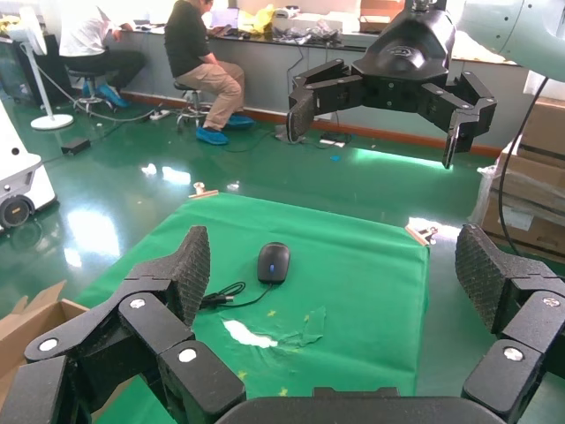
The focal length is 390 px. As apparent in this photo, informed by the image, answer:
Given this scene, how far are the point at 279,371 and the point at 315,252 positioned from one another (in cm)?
28.9

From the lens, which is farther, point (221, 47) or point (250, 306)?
point (221, 47)

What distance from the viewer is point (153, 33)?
3.79 m

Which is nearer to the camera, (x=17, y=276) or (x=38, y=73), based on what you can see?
(x=17, y=276)

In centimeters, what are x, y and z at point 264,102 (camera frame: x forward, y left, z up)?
(367.3, 16.3, 104.1)

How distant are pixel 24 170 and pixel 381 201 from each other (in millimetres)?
2147

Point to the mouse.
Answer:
(274, 262)

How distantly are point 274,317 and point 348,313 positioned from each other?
0.13 m

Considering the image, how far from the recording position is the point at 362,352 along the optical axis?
1.943 feet

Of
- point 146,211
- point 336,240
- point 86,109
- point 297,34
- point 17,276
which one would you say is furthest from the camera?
point 86,109

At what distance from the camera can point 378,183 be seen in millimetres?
2704

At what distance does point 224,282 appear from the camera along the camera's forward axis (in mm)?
735

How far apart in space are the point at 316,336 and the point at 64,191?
2.63 metres

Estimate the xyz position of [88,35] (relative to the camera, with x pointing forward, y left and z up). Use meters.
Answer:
(3.745, 1.812, 1.657)

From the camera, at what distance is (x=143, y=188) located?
2738 mm

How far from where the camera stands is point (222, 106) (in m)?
3.31

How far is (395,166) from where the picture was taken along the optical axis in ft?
9.63

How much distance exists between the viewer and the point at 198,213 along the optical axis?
934mm
